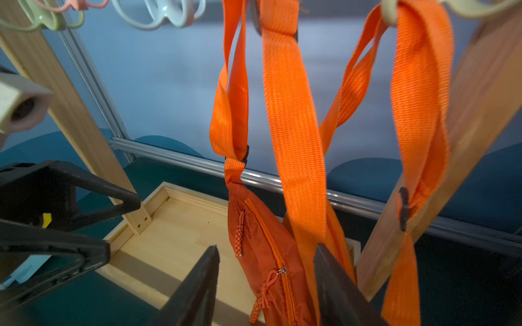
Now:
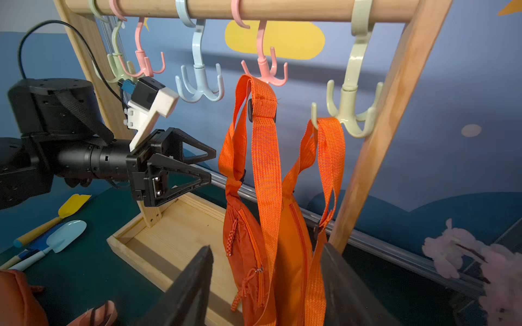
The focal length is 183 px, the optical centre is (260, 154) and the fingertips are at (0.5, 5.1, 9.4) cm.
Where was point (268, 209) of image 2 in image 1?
[300, 190]
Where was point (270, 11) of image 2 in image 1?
out of view
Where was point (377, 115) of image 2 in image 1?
out of view
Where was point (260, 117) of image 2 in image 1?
[272, 31]
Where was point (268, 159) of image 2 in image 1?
[295, 108]
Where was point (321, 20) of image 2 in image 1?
out of view
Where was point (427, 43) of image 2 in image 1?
out of view
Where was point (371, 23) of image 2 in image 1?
out of view
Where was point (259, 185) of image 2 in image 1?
[283, 153]
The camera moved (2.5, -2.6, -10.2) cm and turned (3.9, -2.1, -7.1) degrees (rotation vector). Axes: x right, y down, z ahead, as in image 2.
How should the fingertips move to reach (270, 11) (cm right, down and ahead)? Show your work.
In image 1: out of view, so can't triangulate
Depth ≈ 18.1 cm
Right of the camera ≈ 1.0 cm
Down from the camera ≈ -13.3 cm
Offset = (right, down, depth) - fingertips = (1.0, -13.3, 18.1) - (0.5, 5.1, 9.4) = (0.5, -18.4, 8.7) cm
If I closed now, would that point be between the fingertips? no
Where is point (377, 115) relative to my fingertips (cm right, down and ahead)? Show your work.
In image 1: out of view, so can't triangulate
Depth ≈ 18.2 cm
Right of the camera ≈ 11.7 cm
Down from the camera ≈ -3.7 cm
Offset = (right, down, depth) - fingertips = (11.7, -3.7, 18.2) - (0.5, 5.1, 9.4) = (11.2, -8.8, 8.8) cm
If I closed now, would that point be between the fingertips? no
